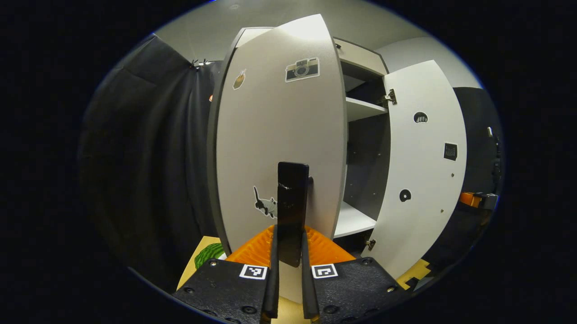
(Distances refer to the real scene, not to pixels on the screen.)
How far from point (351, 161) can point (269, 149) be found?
512 mm

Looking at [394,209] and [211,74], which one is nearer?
[394,209]

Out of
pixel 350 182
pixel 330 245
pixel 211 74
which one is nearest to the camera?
pixel 330 245

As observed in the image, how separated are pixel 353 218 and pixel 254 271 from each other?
50.2cm

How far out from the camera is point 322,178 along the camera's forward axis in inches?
5.20

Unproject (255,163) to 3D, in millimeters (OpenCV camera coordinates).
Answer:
(-45, -1, 191)

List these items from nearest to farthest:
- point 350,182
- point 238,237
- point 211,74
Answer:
point 238,237, point 350,182, point 211,74

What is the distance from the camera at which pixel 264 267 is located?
0.068 metres

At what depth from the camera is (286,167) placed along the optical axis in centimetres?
11.9

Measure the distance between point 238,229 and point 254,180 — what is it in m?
0.140

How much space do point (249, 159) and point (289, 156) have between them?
0.070 meters

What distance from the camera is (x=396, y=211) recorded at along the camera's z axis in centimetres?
32.1

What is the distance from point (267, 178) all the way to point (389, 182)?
0.391m

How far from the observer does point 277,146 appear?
16.4 centimetres

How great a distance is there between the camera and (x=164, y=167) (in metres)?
0.549

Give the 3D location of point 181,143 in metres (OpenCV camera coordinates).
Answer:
(-0.649, -0.144, 0.698)

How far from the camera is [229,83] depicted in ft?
0.755

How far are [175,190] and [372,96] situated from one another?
1077 millimetres

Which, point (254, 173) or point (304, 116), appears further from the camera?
point (254, 173)

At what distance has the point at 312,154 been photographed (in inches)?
5.41

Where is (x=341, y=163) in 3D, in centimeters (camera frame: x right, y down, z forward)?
(4.7, -0.1, 11.9)

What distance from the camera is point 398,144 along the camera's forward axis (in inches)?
13.10

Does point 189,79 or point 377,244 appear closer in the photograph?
point 377,244
